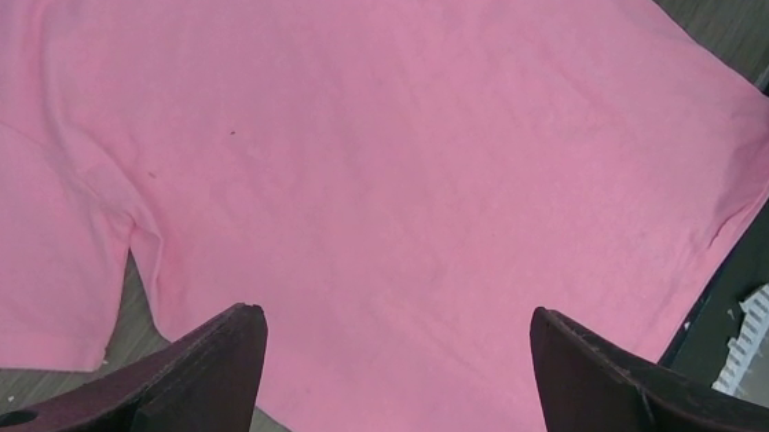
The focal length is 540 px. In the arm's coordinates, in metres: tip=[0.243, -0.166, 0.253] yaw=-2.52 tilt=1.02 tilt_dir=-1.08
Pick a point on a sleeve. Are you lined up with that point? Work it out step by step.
Sleeve: pixel (47, 249)
Going straight down, the gripper lands at: (325, 316)
Gap right in the picture ≈ -0.177 m
Gap up in the picture ≈ 0.041 m
Picture right, in the arm's axes = (cos(yaw), sin(yaw)) = (cos(-2.52), sin(-2.52)) = (-0.813, -0.582)
Picture up, in the arm's axes = (-sin(yaw), cos(yaw)) = (0.582, -0.813)
Move = gap right × picture right + gap up × picture up = -0.177 × (-0.813, -0.582) + 0.041 × (0.582, -0.813) = (0.168, 0.070) m
Goal = tip + move = (0.243, -0.166) + (0.168, 0.070) = (0.411, -0.096) m
Distance to move = √(0.168² + 0.070²) = 0.182 m
Lined up (within 0.02 m)? 0.182 ≥ 0.02, so no
